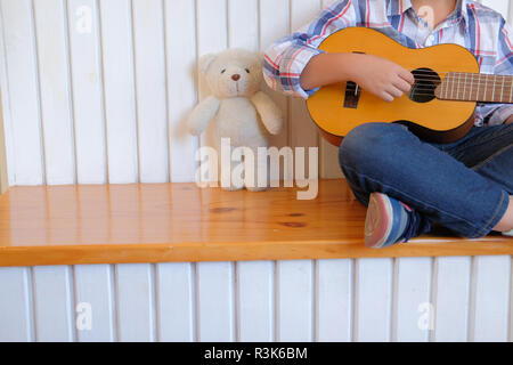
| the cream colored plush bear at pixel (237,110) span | 0.29 m. |
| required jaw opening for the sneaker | 0.08 m. |
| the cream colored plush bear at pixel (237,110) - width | 0.18 m. |
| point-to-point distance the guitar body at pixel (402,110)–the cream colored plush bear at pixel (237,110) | 0.37 m. |
